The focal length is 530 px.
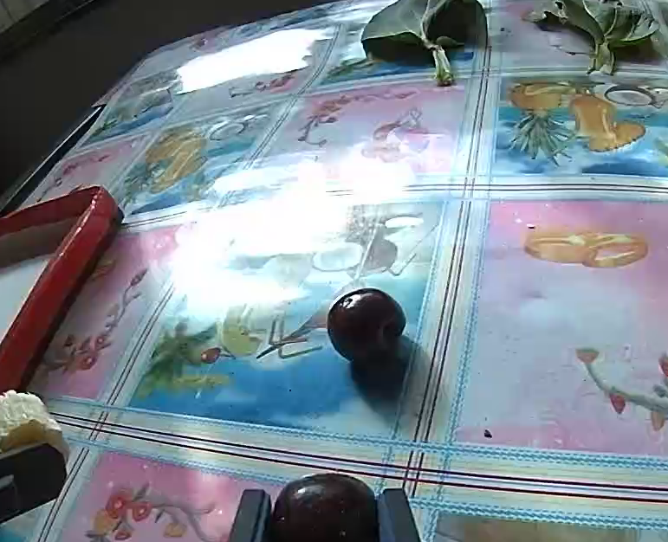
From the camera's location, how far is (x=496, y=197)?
0.817 feet

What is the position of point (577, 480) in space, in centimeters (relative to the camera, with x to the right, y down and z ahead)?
(7.6, 6.1, 14.2)

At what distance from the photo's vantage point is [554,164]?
25.7 cm

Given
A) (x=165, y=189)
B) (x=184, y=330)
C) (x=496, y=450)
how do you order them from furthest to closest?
(x=165, y=189) > (x=184, y=330) > (x=496, y=450)

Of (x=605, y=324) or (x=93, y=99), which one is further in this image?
(x=93, y=99)

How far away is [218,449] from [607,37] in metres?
0.384

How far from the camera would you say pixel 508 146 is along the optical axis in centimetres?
27.9

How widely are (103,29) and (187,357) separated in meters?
1.533

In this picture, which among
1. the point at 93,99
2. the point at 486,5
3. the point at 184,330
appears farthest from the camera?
the point at 93,99

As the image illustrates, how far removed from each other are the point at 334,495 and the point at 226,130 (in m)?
0.354

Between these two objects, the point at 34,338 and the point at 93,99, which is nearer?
the point at 34,338

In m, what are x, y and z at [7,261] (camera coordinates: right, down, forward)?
(-0.269, -0.020, 0.384)

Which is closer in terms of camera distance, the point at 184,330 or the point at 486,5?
the point at 184,330

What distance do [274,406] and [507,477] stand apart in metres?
0.092

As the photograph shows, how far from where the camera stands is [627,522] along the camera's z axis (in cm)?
12.6

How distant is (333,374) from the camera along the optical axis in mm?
202

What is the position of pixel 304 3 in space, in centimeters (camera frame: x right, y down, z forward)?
(-6.9, -69.6, 125.3)

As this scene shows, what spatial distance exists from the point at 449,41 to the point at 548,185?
213mm

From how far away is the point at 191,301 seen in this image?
0.858 ft

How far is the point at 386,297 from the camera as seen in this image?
0.193 metres

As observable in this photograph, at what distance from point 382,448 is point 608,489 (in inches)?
3.02

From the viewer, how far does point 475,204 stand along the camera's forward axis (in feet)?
0.819

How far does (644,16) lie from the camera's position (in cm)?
35.6
